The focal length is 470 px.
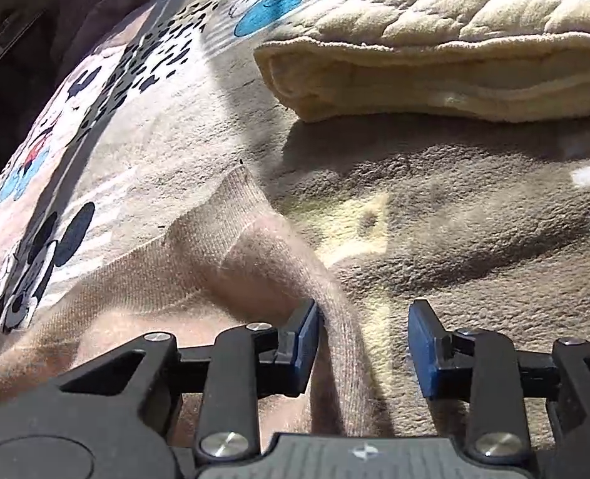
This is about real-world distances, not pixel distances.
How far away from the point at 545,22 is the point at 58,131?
0.79 metres

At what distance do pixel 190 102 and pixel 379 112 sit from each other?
22.1cm

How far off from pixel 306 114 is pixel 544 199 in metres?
0.15

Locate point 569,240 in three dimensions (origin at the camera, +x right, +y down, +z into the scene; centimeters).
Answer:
(9.6, 0.2, 14.5)

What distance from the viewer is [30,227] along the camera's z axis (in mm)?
515

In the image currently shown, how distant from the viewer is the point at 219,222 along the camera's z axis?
0.668ft

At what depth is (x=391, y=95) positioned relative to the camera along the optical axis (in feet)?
0.74

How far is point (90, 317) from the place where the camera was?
24.6 centimetres

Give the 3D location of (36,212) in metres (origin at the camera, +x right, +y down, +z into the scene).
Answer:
(-0.332, -0.028, 0.533)

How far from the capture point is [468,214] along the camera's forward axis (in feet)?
0.58

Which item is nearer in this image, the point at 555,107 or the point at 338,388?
the point at 338,388

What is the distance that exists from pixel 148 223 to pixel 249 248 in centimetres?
15.7

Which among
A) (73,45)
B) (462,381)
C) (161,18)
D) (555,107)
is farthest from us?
(73,45)

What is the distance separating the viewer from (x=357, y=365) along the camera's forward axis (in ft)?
0.48

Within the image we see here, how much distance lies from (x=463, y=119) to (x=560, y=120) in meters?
0.05

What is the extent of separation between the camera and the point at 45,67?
5.274 feet

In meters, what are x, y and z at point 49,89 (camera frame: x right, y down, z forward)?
(-0.940, -0.532, 1.522)

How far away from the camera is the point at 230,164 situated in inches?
11.56

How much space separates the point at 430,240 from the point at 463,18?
0.354 ft

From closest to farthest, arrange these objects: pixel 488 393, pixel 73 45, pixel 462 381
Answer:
pixel 488 393
pixel 462 381
pixel 73 45

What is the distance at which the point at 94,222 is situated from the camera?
37.2 cm

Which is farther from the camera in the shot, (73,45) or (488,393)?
(73,45)

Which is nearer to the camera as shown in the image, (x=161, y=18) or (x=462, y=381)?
(x=462, y=381)
